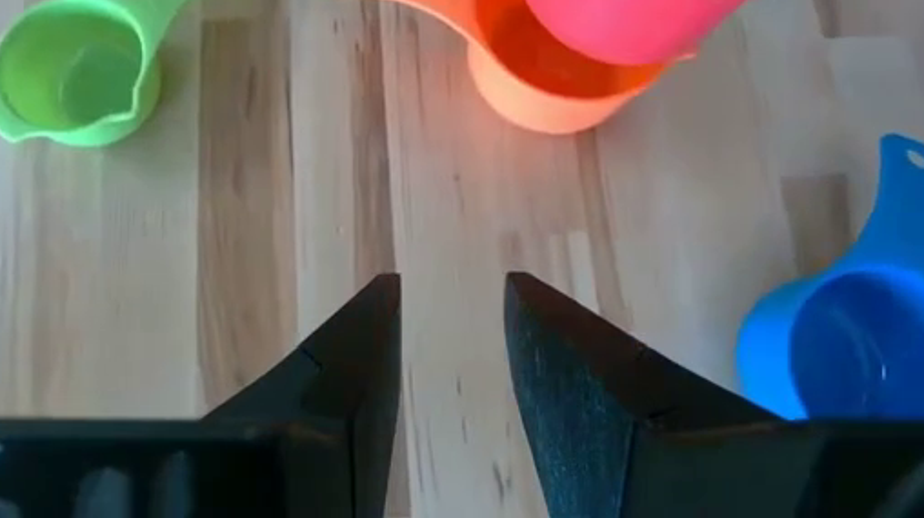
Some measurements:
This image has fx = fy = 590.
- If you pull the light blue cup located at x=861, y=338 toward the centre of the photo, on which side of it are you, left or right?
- left
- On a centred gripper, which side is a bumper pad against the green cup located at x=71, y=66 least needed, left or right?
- right
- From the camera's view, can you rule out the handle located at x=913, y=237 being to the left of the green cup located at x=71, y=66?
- yes
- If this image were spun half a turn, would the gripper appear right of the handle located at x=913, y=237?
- yes
